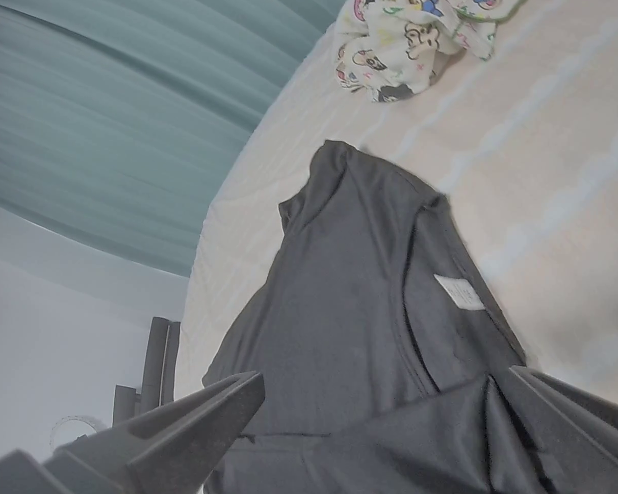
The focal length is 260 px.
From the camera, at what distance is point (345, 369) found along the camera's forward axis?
0.696ft

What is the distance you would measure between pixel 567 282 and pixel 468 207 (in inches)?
3.31

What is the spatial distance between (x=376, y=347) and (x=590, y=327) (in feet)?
0.474

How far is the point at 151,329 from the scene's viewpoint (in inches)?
86.39

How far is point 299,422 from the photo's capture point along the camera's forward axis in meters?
0.243

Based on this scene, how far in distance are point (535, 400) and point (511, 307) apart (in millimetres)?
77

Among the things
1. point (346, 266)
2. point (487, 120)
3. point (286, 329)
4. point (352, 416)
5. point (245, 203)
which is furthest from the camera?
point (245, 203)

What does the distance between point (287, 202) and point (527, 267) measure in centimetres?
33.8

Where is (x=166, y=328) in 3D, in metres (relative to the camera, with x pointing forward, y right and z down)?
(2.261, -1.289, 0.710)

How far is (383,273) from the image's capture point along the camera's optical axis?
0.207m

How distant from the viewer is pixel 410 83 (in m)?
0.241

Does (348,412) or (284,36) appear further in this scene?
(284,36)

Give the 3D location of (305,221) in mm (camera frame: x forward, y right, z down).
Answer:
(328, -4, -31)

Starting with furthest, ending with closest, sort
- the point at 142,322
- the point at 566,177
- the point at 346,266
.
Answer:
the point at 142,322
the point at 346,266
the point at 566,177

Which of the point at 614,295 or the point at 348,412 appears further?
the point at 348,412

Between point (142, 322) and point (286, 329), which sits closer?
point (286, 329)

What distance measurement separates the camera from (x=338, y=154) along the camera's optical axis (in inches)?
11.06

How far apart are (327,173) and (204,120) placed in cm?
151.1

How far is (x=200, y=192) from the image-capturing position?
1.900m

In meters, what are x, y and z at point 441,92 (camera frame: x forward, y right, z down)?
(0.215, 0.124, -0.156)

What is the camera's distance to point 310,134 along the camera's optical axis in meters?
0.488

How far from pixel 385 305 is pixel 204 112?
1.641 meters

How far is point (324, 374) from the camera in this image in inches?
9.18
